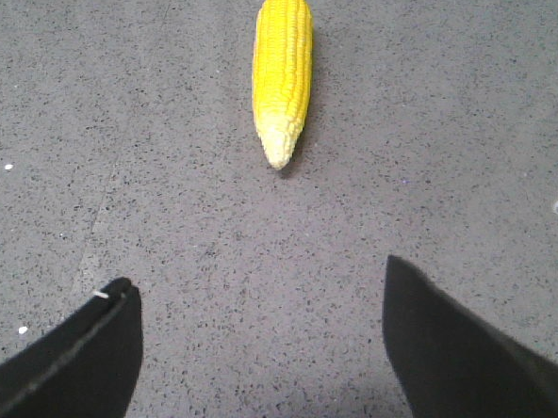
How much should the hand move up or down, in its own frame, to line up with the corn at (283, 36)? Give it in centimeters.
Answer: up 4.9 cm
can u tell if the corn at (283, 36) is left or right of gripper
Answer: right
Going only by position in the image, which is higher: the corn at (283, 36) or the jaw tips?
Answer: the corn at (283, 36)
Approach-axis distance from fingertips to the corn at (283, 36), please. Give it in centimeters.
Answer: 29.5 cm
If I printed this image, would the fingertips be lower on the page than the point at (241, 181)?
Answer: yes
